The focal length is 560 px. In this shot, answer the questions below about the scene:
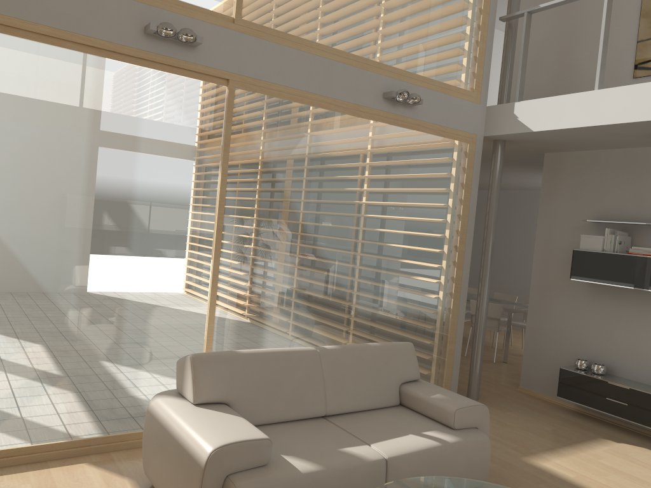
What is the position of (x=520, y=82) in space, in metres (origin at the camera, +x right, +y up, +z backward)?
(1.88, 1.55, -5.41)

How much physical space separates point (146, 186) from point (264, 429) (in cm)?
179

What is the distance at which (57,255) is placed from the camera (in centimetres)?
356

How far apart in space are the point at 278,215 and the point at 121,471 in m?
2.08

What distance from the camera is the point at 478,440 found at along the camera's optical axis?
3592 mm

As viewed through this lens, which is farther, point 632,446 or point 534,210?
point 534,210

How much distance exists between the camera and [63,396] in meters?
3.64

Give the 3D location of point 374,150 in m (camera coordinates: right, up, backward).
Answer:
(0.43, 0.81, -4.89)

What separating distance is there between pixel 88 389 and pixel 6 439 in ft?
1.74

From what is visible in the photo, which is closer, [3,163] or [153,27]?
[3,163]

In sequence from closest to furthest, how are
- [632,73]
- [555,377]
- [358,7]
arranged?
1. [358,7]
2. [632,73]
3. [555,377]

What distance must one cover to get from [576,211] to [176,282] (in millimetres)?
4250

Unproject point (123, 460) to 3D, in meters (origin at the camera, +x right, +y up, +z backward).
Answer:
(-1.33, -1.42, -3.70)

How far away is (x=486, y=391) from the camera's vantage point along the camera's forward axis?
6.25 m

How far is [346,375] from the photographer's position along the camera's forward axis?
3787 millimetres

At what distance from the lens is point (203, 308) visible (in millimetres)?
4140

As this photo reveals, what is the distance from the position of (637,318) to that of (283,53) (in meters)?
4.10

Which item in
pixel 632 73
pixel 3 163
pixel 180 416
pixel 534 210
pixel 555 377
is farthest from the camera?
pixel 534 210

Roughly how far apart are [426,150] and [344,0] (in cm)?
151

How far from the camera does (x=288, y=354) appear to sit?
3.61m

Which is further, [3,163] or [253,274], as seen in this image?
[253,274]

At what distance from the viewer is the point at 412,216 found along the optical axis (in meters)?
5.20

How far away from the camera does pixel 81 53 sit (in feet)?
11.6
